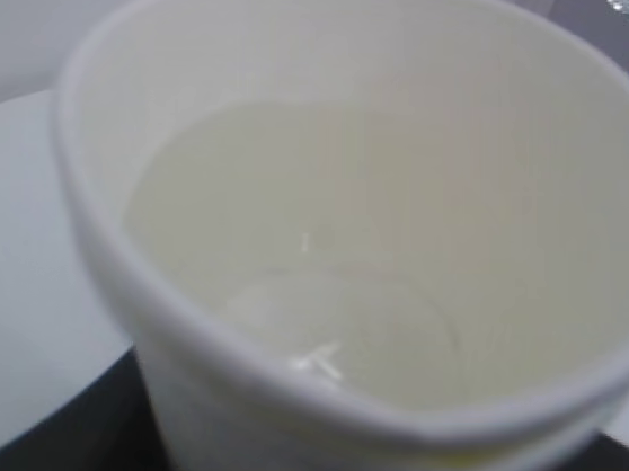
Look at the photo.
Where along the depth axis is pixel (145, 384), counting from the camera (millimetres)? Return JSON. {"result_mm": 90}
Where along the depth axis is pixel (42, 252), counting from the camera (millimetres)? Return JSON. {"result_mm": 269}
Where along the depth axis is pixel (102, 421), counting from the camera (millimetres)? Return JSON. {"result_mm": 80}
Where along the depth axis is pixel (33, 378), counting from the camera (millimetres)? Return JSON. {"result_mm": 220}
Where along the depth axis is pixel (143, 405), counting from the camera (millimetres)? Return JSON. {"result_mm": 85}
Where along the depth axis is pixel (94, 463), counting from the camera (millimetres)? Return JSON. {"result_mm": 69}
